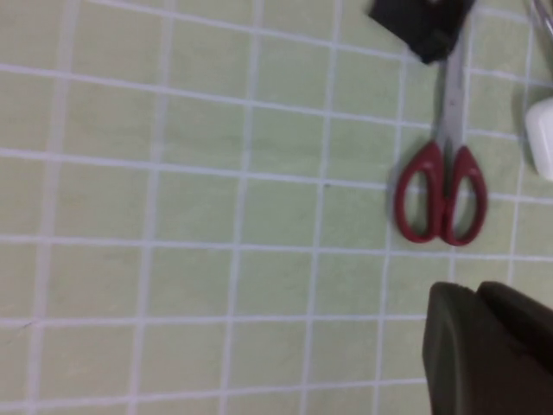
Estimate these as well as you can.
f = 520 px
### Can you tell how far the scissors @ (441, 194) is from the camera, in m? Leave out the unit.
0.320

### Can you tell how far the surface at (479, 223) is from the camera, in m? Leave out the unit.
0.336

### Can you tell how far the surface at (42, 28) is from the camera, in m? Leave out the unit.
0.261

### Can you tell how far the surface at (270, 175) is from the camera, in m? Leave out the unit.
0.297

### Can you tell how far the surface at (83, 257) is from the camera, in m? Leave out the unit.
0.267

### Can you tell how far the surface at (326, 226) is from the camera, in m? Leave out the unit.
0.308

